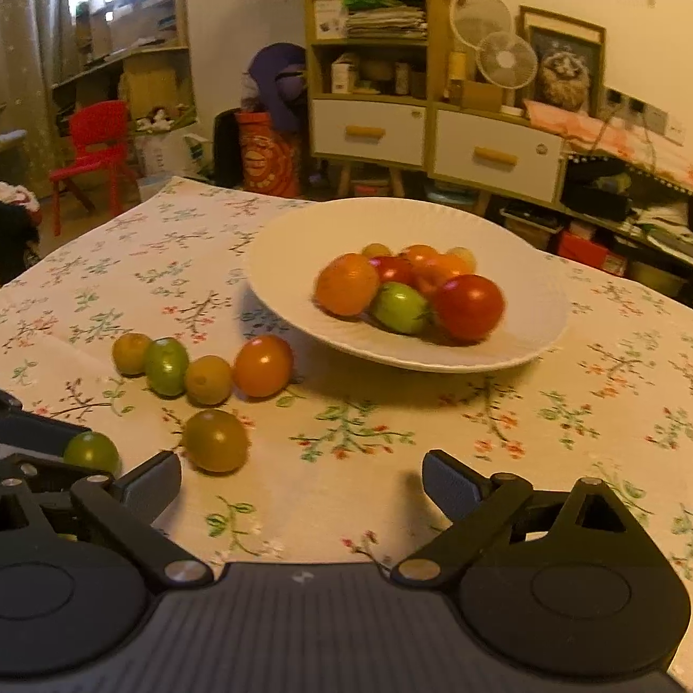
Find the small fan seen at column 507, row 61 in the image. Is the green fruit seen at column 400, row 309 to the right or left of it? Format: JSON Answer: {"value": "left"}
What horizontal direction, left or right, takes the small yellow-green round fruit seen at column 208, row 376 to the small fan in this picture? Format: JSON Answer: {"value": "right"}
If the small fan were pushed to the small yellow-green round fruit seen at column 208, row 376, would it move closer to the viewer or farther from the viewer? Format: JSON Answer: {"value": "closer"}
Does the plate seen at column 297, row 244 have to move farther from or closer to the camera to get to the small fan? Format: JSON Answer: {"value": "farther"}
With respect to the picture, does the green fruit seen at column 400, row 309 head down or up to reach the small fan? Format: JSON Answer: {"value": "up"}
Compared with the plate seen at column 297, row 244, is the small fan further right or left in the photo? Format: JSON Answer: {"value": "right"}
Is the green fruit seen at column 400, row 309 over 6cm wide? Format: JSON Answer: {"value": false}
